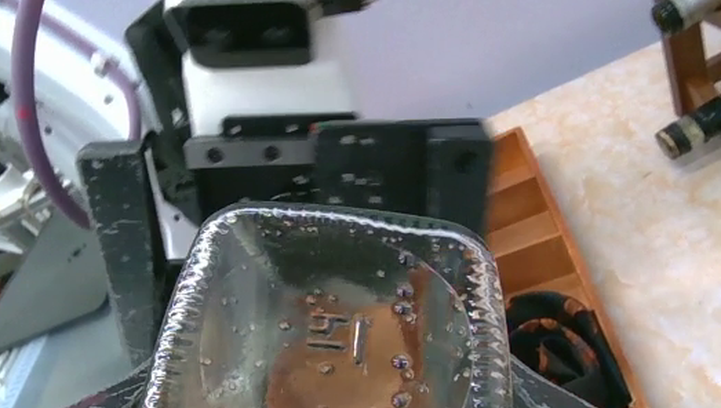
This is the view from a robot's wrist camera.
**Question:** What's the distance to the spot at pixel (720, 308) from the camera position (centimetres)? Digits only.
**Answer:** 41.7

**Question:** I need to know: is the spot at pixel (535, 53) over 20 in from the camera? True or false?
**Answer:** True

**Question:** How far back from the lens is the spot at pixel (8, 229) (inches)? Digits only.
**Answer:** 54.5

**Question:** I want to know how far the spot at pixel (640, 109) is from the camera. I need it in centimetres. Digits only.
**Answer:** 62.2

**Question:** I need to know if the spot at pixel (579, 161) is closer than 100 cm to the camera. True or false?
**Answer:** True

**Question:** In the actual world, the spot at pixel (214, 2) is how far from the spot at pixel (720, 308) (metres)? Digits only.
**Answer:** 0.403

